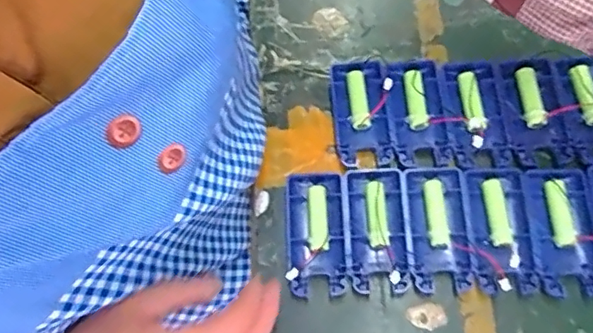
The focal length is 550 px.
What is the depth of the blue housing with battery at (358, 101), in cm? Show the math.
Endpoints: (365, 61), (378, 166)
Real span: about 8.8 cm
Span in the image = sqrt((378 - 365)^2 + (166 - 61)^2) = 106 px
Distance from the camera = focal length * real span / span in the image = 550 * 8.8 / 106 = 45.7 cm
